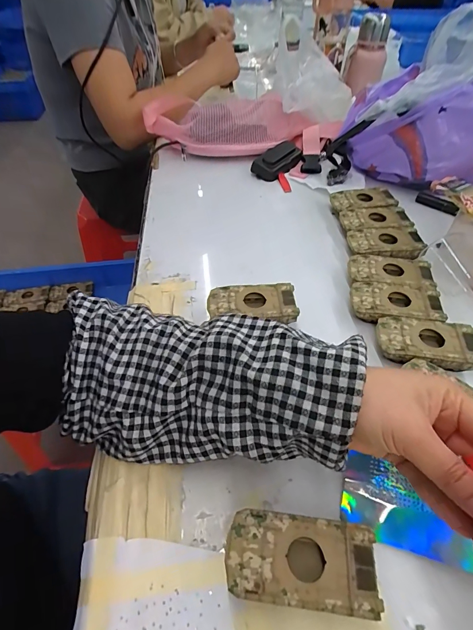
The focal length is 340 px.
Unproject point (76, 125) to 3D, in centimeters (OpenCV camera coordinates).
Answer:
(-39.9, -47.2, 83.9)

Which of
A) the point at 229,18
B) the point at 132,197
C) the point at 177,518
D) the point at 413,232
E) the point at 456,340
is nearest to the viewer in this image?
the point at 177,518

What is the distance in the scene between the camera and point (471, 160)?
0.518 m

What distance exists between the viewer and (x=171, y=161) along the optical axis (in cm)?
65.2

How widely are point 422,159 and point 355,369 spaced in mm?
476

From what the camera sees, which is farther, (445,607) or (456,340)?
(456,340)

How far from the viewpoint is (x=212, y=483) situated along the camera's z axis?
0.274 meters

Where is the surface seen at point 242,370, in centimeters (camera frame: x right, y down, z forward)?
(0.4, 3.7, 22.5)

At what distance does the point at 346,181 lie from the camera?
1.912ft

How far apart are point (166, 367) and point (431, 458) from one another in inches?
7.02

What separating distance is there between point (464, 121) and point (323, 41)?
1.273 ft

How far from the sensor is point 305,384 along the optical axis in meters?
0.217

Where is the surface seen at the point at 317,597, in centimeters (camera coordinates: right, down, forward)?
(5.0, 17.5, 20.9)

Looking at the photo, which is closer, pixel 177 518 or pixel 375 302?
pixel 177 518

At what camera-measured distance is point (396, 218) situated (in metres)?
0.485

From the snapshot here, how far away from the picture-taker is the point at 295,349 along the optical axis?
23.0 centimetres

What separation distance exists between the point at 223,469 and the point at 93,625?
0.411 ft

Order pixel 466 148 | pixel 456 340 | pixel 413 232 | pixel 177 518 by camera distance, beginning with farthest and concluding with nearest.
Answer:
pixel 466 148 → pixel 413 232 → pixel 456 340 → pixel 177 518

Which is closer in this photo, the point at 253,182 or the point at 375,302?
the point at 375,302

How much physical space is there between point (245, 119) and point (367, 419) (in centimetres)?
64.1

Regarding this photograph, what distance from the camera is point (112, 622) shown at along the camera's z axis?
0.216 m

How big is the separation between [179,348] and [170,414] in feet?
0.159

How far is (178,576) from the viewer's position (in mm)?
232
